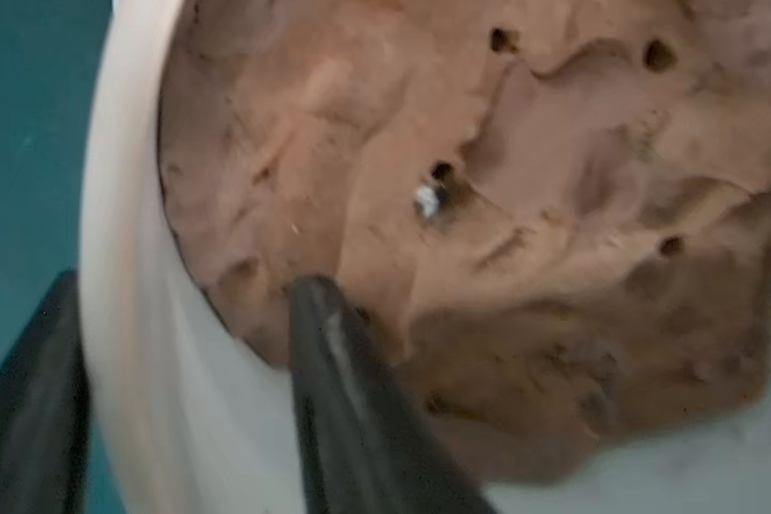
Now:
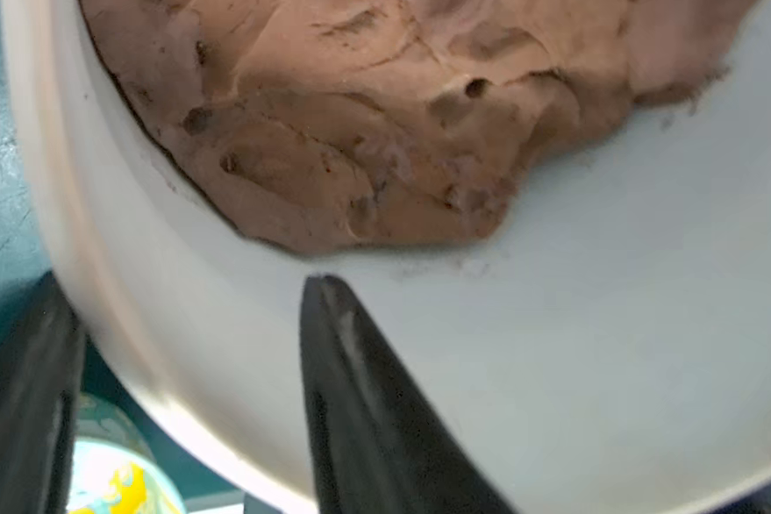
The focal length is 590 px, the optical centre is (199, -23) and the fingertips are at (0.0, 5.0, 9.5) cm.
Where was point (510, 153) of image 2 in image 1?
[744, 298]
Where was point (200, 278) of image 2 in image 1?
out of view
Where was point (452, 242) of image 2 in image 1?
[718, 412]
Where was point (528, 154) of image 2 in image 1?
[769, 281]
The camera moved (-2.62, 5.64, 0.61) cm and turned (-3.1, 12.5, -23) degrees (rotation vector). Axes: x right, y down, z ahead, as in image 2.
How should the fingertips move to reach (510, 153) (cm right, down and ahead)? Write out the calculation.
In image 1: (744, 298)
Lens distortion: small
Corrected for the turn = (744, 298) rotated by (3.1, -12.5, 23) degrees = (406, 354)
Disparity in y = 354 - 153 = 201 px
Pixels from centre = 354 - (-23) = 377 px
Depth = (focal length * move down - pixels from centre * move ahead) / disparity = (590 * 5.64 - 377 * 0.61) / 201 = (3327.6 - 229.97) / 201 = 3097.63 / 201 = 15.4 cm
Right of the camera: about 8.1 cm
Down from the camera: about 4.3 cm
From the fingertips = (right, down, depth) - fingertips = (8.1, 4.3, 15.4) - (0.0, 5.0, 9.5) = (8.1, -0.7, 5.9) cm
Between the fingers? no
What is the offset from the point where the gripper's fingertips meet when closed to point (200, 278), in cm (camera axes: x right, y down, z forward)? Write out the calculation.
In image 1: out of view, so can't triangulate
Estimated depth: about 12.3 cm
Right of the camera: about 0.0 cm
Down from the camera: about 5.9 cm
From the fingertips = (right, down, depth) - fingertips = (0.0, 5.9, 12.3) - (0.0, 5.0, 9.5) = (0.0, 0.9, 2.8) cm
Between the fingers? no
